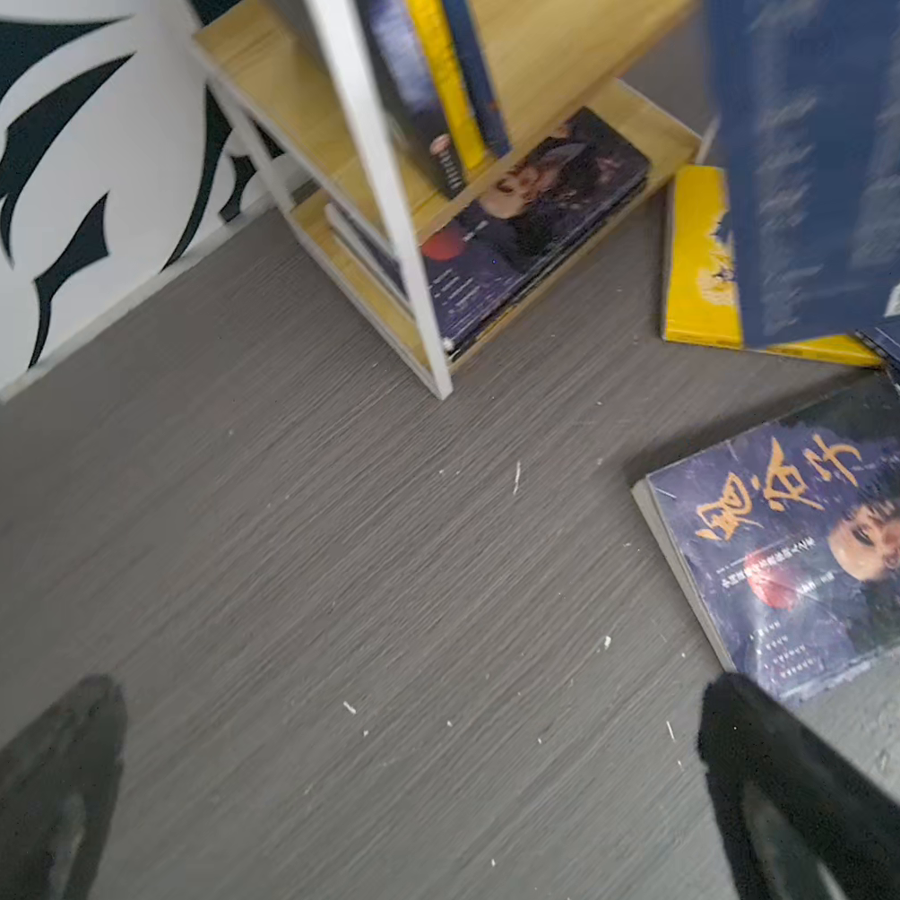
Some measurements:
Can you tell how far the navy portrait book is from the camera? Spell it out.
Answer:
Thirty-nine centimetres
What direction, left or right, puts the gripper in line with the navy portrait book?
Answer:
Right
